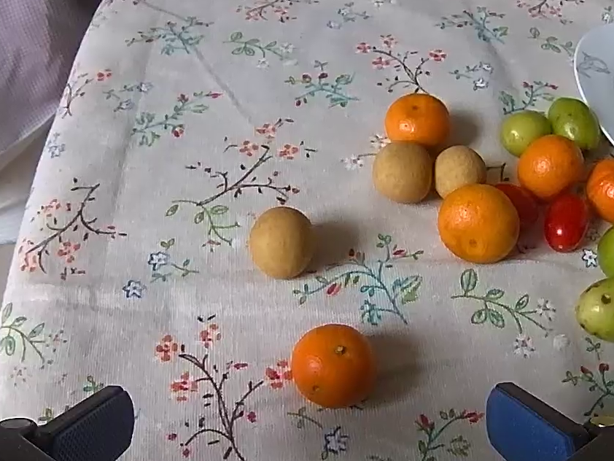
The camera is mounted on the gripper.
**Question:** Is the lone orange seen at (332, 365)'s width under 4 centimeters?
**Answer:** Yes

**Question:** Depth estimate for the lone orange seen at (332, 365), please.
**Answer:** 0.178 meters

